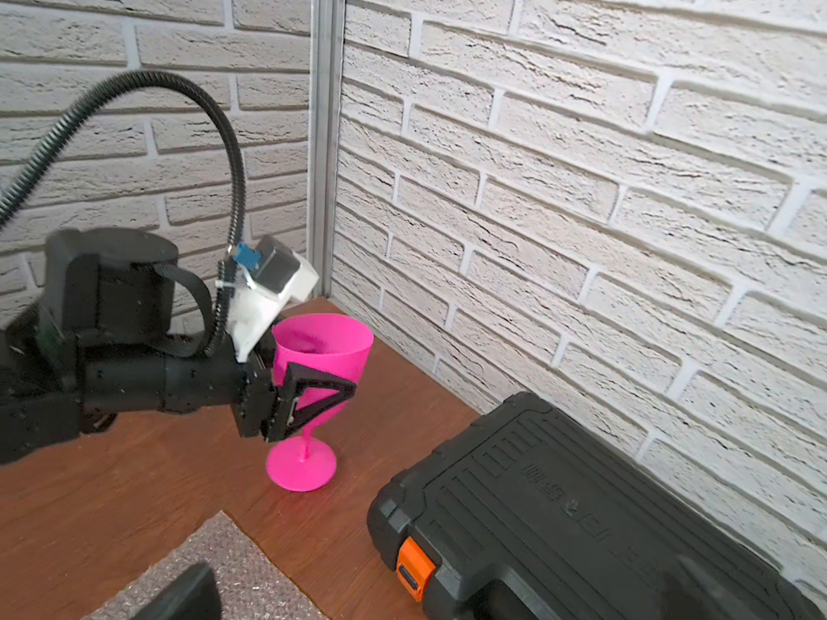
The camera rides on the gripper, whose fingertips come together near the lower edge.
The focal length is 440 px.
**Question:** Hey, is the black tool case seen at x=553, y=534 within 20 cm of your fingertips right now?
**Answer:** no

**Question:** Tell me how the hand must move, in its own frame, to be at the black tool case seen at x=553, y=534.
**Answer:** 10.6 cm to the right, then 26.5 cm down, then 24.1 cm forward

